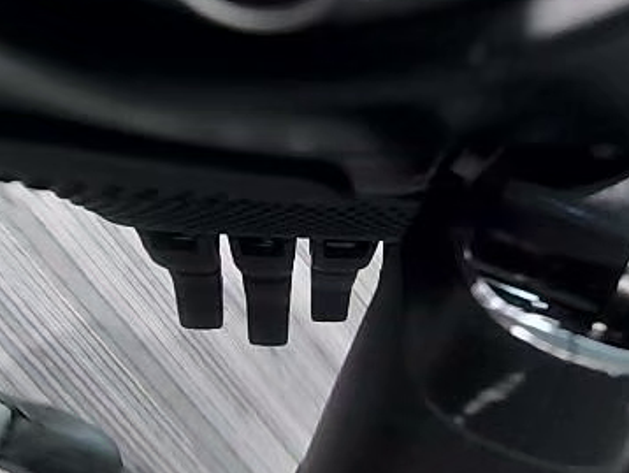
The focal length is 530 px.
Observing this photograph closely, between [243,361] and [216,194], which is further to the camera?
[243,361]

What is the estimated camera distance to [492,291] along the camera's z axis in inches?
2.61

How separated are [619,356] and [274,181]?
4.8cm

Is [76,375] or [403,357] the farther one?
[76,375]

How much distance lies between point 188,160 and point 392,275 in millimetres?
32

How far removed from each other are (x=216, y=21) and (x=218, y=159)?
0.015m

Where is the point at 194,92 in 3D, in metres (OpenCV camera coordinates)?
(-0.012, -0.014, 0.058)

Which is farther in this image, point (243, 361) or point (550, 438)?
point (243, 361)

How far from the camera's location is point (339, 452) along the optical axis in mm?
81

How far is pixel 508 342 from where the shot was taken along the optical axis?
0.063 m

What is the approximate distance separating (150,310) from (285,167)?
0.550 metres

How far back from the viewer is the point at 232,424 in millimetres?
575

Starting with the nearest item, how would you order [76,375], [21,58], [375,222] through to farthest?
[21,58], [375,222], [76,375]

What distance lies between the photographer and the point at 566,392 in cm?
6.3

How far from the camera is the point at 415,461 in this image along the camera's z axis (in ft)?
0.232

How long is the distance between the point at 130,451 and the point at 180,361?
105 mm

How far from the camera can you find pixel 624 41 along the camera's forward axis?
52mm

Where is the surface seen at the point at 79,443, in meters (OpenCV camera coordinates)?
(-0.230, 0.203, 0.508)

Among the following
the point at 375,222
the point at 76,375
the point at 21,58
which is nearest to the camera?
the point at 21,58

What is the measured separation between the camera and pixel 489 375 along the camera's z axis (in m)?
0.065

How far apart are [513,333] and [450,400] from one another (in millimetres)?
12

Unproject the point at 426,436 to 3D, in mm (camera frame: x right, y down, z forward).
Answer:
(15, 27, 69)

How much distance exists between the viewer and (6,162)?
6.8 centimetres
